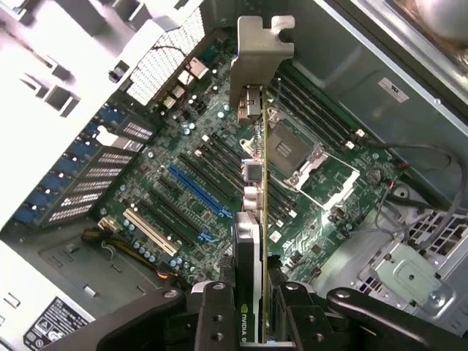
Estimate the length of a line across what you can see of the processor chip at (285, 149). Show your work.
Real size ~ 4.7 cm
Endpoints: (274, 164), (296, 136)
Size in the image = sqrt((296 - 274)**2 + (164 - 136)**2) = 36 px
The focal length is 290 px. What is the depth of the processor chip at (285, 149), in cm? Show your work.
Distance = focal length * real size / size in the image = 290 * 4.7 / 36 = 37.9 cm
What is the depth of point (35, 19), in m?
0.395
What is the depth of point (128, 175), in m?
0.387
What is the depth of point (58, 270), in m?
0.263
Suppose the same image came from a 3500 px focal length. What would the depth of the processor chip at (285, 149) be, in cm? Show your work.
Distance = focal length * real size / size in the image = 3500 * 4.7 / 36 = 456.9 cm
